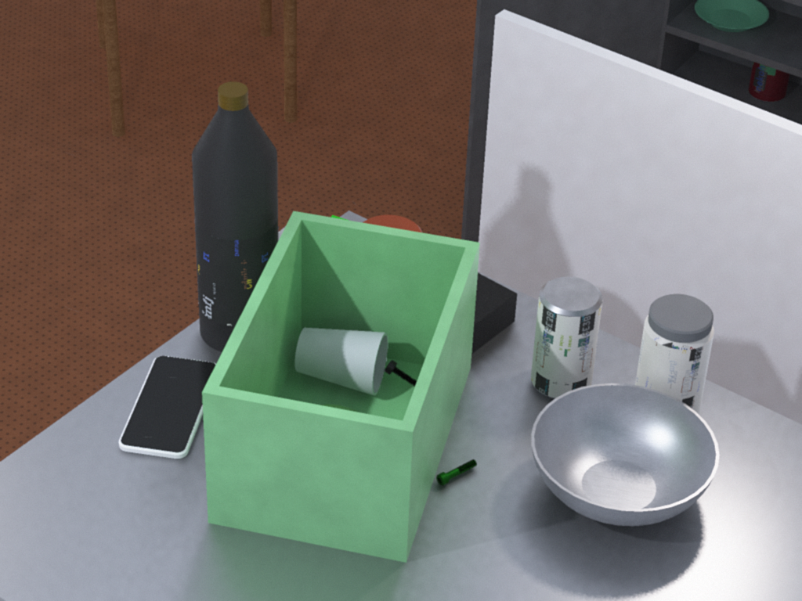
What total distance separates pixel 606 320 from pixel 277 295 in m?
0.75

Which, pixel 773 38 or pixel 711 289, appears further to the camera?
pixel 773 38

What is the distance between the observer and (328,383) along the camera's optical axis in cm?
194.9

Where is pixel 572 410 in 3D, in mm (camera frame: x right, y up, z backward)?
(177, -113, -1871)

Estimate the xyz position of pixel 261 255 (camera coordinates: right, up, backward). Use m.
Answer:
(-0.146, 0.047, -1.916)

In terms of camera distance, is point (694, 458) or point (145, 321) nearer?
point (694, 458)

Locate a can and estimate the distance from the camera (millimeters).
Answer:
(565,336), 1885 millimeters

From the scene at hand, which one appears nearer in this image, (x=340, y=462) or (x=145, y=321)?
(x=340, y=462)

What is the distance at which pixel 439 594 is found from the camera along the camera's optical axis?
172.0cm

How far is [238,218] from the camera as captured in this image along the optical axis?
6.147ft

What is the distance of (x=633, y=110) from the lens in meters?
2.27

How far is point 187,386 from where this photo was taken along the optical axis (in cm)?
193.0

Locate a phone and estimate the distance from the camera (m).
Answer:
[167, 408], 1.902 m

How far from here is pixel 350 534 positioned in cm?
174.6

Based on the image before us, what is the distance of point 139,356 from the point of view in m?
3.39

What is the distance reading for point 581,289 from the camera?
189.8 cm

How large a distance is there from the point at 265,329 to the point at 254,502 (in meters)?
0.18

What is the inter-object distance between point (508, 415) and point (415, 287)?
16.8 cm

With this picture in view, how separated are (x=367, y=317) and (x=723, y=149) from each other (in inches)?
21.21
